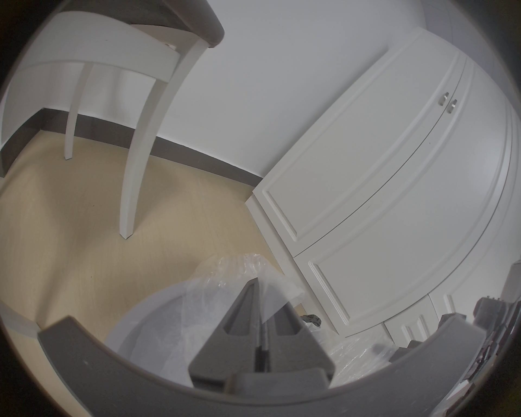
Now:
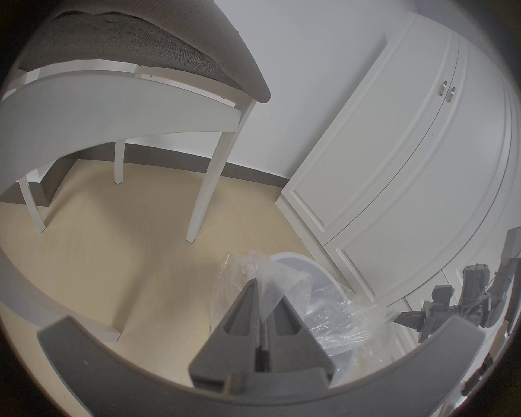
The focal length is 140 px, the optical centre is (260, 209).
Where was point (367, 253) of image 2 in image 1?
[344, 270]
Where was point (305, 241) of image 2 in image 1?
[273, 249]
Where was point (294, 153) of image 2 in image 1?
[273, 151]
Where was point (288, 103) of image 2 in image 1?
[273, 93]
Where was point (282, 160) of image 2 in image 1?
[259, 157]
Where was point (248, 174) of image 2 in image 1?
[218, 167]
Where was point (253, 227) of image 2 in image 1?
[211, 228]
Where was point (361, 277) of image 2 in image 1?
[335, 297]
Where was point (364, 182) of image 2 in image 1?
[348, 188]
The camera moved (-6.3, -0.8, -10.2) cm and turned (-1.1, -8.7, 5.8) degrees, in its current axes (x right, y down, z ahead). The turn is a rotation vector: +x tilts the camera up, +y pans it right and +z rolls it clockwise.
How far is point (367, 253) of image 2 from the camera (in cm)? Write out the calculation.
Same point in image 1: (344, 270)
Lens distortion: too large to triangulate
Depth by eye ≈ 47.9 cm
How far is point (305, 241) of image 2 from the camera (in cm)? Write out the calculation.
Same point in image 1: (273, 249)
Lens distortion: small
With the camera's turn undone = (273, 249) rotated by (1.1, 8.7, -5.8) degrees = (299, 245)
Disparity in x = 299 - 305 = -6 px, too small to triangulate
Depth by eye ≈ 72.5 cm
